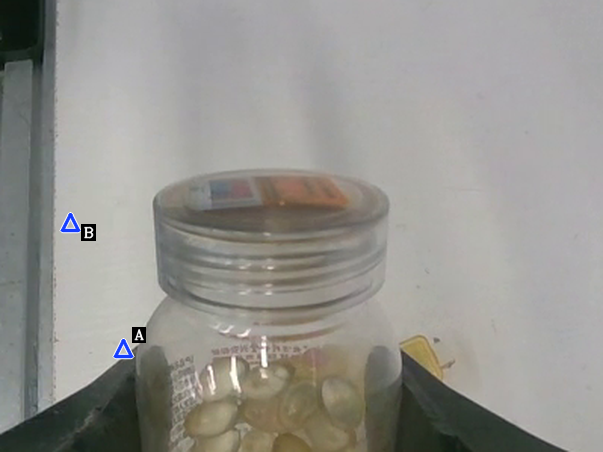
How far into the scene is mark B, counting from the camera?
386 mm or so.
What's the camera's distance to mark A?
The depth is 347 mm.
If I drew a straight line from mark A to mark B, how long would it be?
Approximately 97 mm.
